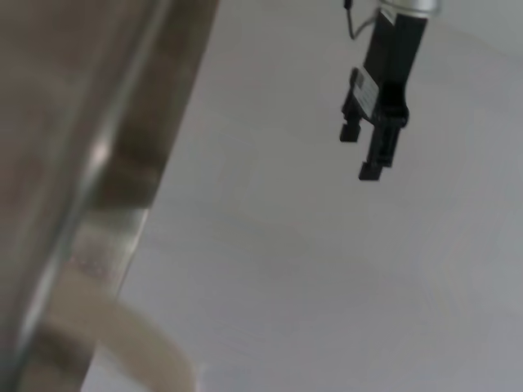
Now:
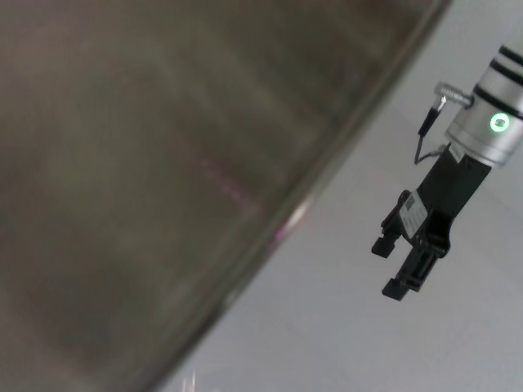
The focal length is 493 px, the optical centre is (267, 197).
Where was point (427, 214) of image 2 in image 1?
[378, 88]
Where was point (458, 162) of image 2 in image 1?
[393, 23]
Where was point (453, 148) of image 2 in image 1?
[385, 10]
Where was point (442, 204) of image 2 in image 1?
[390, 73]
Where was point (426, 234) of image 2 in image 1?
[383, 109]
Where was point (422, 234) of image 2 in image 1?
[378, 110]
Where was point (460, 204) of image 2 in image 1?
[407, 67]
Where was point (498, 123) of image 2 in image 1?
out of view
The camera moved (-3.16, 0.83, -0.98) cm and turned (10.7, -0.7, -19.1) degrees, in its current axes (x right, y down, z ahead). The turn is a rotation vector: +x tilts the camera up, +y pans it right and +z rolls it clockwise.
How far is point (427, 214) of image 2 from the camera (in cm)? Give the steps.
Match in image 1: (378, 88)
Lens distortion: small
With the camera's turn undone = (378, 88) rotated by (-10.7, 0.7, 19.1) degrees = (397, 222)
Disparity in x = 397 - 427 = -30 px
Pixels from centre = 397 - 267 = 130 px
Depth = (focal length * move right - pixels from centre * move ahead) / disparity = (493 * (-3.16) - 130 * (-0.98)) / (-30) = (-1557.88 - (-127.4)) / (-30) = -1430.48 / (-30) = 47.7 cm
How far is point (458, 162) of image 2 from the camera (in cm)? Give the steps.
Match in image 1: (393, 23)
Lens distortion: small
With the camera's turn undone = (393, 23) rotated by (-10.7, 0.7, 19.1) degrees = (428, 168)
Disparity in x = 428 - 458 = -30 px
Pixels from centre = 428 - 267 = 161 px
Depth = (focal length * move right - pixels from centre * move ahead) / disparity = (493 * (-3.16) - 161 * (-0.98)) / (-30) = (-1557.88 - (-157.78)) / (-30) = -1400.1 / (-30) = 46.7 cm
